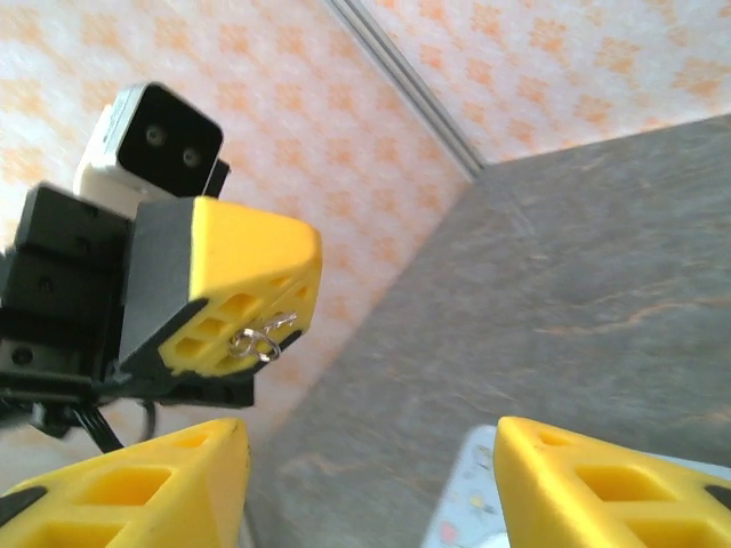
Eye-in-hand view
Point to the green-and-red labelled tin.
Not visible.

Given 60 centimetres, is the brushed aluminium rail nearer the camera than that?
No.

